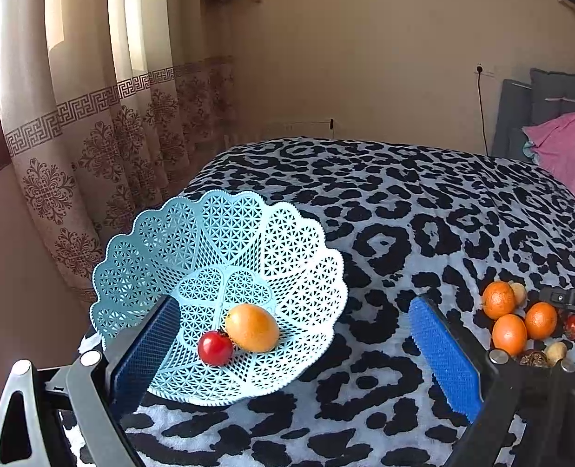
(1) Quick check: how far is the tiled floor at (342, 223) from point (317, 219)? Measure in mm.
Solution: not in the image
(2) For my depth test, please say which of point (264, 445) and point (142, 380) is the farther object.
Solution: point (264, 445)
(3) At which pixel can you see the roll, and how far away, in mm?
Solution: no roll in view
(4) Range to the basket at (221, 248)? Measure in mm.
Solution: 304
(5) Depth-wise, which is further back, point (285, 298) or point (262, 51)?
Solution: point (262, 51)
